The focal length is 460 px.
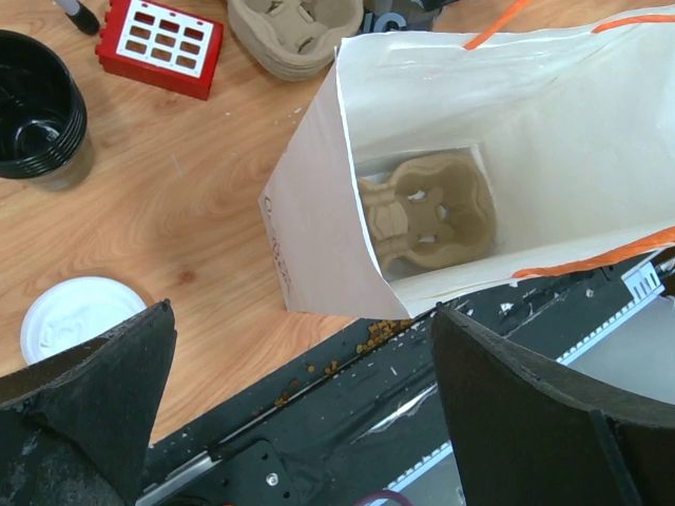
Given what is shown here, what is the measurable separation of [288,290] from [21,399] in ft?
1.102

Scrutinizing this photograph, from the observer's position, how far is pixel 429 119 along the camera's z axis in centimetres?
33.6

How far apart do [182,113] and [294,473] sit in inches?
13.86

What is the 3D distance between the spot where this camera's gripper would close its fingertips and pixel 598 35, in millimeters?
223

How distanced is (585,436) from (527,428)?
0.018 meters

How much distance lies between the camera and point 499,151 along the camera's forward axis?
1.386ft

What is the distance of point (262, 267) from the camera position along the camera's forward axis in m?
0.428

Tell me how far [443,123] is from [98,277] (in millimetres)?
302

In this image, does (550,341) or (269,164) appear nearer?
(269,164)

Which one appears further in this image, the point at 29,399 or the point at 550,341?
the point at 550,341

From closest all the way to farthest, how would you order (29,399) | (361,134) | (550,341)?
(29,399) < (361,134) < (550,341)

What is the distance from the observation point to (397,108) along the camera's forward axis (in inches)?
11.30

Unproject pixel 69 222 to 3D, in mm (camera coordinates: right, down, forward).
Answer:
(-235, -26, 383)

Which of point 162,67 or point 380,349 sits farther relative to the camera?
point 380,349

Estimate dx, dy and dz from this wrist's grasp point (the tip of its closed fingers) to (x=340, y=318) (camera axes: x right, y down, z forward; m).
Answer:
(0.013, 0.045, 0.296)

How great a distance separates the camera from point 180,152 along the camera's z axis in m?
0.418

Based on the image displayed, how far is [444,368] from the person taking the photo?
0.440ft

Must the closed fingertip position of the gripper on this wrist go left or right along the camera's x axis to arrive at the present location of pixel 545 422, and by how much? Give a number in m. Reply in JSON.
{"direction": "right", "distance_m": 0.048}

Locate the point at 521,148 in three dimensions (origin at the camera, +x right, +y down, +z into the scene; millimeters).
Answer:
(154, -88, 393)

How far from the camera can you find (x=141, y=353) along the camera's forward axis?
113mm

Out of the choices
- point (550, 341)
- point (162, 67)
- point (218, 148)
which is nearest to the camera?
point (162, 67)

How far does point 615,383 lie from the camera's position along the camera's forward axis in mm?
530

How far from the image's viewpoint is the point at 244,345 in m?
0.416

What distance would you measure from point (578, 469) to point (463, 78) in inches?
9.26

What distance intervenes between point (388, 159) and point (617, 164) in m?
0.181

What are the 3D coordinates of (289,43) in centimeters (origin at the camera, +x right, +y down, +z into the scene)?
(-4.6, -19.7, 42.7)

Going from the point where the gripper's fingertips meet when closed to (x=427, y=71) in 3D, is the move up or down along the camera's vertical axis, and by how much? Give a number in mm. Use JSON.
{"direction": "up", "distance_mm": 112}
